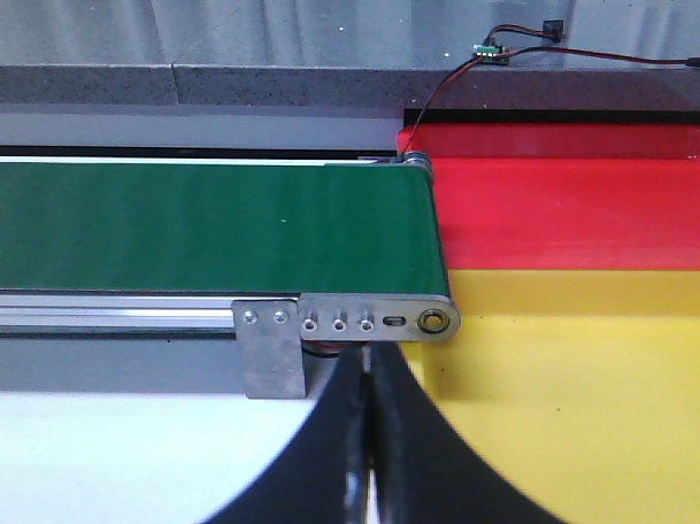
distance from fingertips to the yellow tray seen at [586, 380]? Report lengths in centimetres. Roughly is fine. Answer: 25
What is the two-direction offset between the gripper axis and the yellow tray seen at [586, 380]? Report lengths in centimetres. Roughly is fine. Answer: right: 12; down: 12
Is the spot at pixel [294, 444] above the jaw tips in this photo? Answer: no
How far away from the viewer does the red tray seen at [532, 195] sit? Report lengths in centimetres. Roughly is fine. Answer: 51
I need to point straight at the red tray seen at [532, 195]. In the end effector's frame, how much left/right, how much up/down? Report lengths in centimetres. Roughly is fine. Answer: right: 15; down: 8
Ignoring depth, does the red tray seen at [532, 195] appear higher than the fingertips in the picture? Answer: yes
